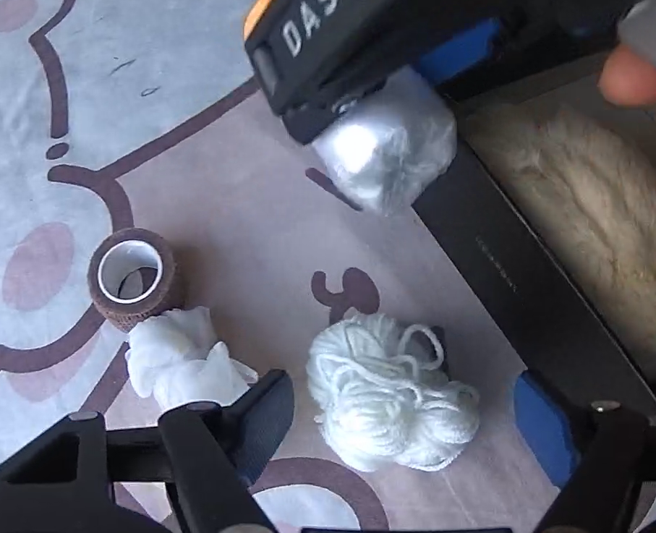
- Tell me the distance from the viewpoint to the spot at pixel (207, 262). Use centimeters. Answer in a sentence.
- Along the camera's viewing axis, the spot at pixel (207, 262) is 25.5cm out.
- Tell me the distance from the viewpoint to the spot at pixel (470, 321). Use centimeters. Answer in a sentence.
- Along the camera's viewing axis, the spot at pixel (470, 321) is 24.7cm out.
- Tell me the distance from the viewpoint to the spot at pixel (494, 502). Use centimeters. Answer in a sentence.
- Along the camera's viewing axis, the spot at pixel (494, 502) is 21.3cm out.
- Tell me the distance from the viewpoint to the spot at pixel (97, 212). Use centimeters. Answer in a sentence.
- Along the camera's viewing axis, the spot at pixel (97, 212) is 26.5cm out.
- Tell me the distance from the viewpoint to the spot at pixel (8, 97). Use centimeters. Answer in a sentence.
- Along the camera's viewing axis, the spot at pixel (8, 97) is 29.8cm out.
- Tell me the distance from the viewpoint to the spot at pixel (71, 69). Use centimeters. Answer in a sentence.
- Along the camera's viewing axis, the spot at pixel (71, 69) is 30.8cm out.
